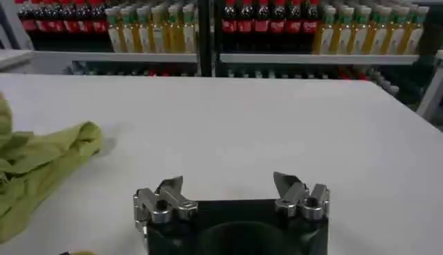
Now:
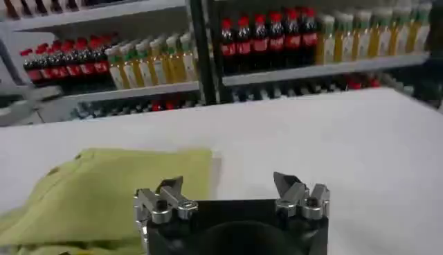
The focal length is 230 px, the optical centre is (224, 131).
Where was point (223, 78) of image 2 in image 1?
[221, 54]
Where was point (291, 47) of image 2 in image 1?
[291, 32]
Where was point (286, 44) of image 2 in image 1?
[286, 28]
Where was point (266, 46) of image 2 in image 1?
[267, 27]
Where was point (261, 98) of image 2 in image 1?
[256, 79]
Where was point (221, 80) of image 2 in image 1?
[219, 56]
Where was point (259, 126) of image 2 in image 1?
[247, 101]
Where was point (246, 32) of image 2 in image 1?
[249, 10]
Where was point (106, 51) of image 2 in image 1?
[106, 11]
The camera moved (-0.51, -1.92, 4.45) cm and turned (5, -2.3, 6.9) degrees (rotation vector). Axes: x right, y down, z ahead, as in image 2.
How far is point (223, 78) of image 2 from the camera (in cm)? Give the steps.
Same point in image 1: (221, 54)
Lens distortion: small
Without the rotation = (221, 54) rotated by (-5, 2.3, -6.9) degrees = (222, 76)
Parallax in y = 76 − 78 = -2 px, too small to triangulate
Depth by eye ≈ 104.3 cm
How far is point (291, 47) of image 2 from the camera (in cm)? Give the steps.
Same point in image 1: (291, 32)
Lens distortion: small
Without the rotation = (291, 32) rotated by (-5, 2.3, -6.9) degrees = (288, 46)
Parallax in x = 288 − 291 = -3 px, too small to triangulate
Depth by eye ≈ 100.1 cm
